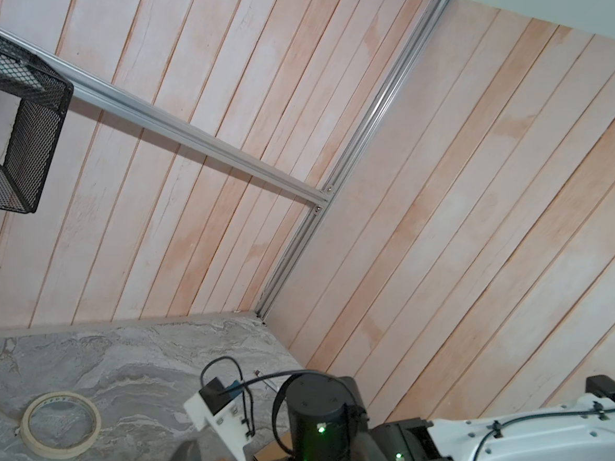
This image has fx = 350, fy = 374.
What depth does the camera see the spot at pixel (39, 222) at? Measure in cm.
Around 48.0 cm.
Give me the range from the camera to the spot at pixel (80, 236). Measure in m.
Around 0.540 m.
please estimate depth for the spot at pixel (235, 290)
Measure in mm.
Around 930 mm.
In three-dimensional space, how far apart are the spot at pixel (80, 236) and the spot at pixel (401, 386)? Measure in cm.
Around 76.6 cm.
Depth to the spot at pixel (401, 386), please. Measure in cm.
Around 86.5 cm.
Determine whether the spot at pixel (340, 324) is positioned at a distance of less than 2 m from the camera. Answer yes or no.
Yes.
